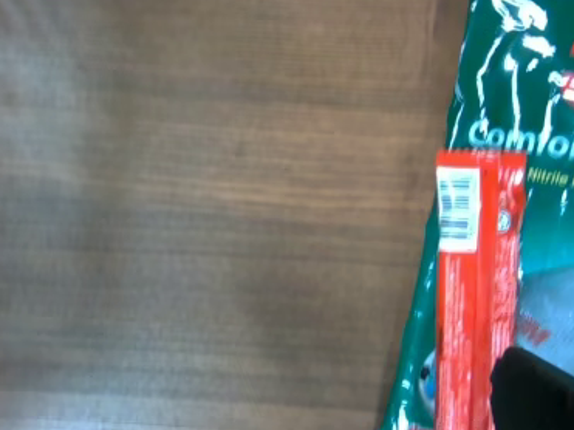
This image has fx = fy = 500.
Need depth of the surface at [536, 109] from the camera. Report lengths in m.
0.202
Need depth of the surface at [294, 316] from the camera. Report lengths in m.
0.225
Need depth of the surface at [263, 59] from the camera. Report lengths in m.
0.218
